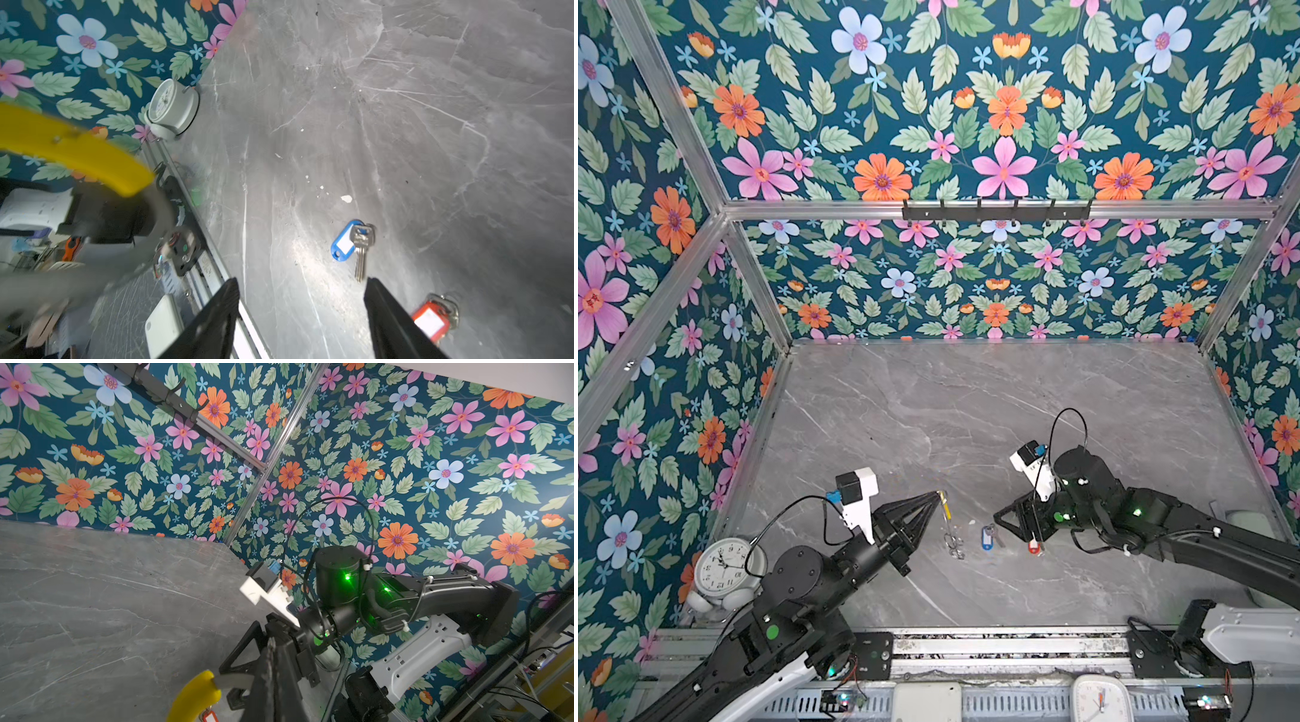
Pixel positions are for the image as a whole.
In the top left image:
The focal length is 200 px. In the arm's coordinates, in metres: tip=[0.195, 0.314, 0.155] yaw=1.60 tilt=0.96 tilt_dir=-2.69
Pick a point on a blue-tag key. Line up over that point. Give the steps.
Blue-tag key: at (357, 245)
Going straight down, the gripper lands at: (368, 271)
Error right in the image ≈ -0.007 m
Error up in the image ≈ 0.024 m
Image right, in the arm's axes = (cos(yaw), sin(yaw)) = (cos(1.60), sin(1.60)) = (-0.029, 1.000)
Image up, in the arm's axes = (-sin(yaw), cos(yaw)) = (-1.000, -0.029)
Move = error right * image right + error up * image up = -0.007 * (-0.029, 1.000) + 0.024 * (-1.000, -0.029) = (-0.024, -0.008) m
New position = tip + move = (0.195, 0.314) + (-0.024, -0.008) = (0.171, 0.306) m
Distance to move = sqrt((-0.024)^2 + (-0.008)^2) = 0.025 m
Lined up already (within 0.02 m)? 0.025 >= 0.02, so no
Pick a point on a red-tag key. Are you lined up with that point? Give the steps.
Red-tag key: at (429, 320)
Going straight down, the gripper lands at: (368, 271)
Error right in the image ≈ 0.047 m
Error up in the image ≈ -0.035 m
Image right, in the arm's axes = (cos(yaw), sin(yaw)) = (cos(1.60), sin(1.60)) = (-0.029, 1.000)
Image up, in the arm's axes = (-sin(yaw), cos(yaw)) = (-1.000, -0.029)
Move = error right * image right + error up * image up = 0.047 * (-0.029, 1.000) + (-0.035) * (-1.000, -0.029) = (0.034, 0.048) m
New position = tip + move = (0.195, 0.314) + (0.034, 0.048) = (0.229, 0.362) m
Distance to move = sqrt(0.034^2 + 0.048^2) = 0.059 m
Lined up (within 0.02 m)? 0.059 >= 0.02, so no
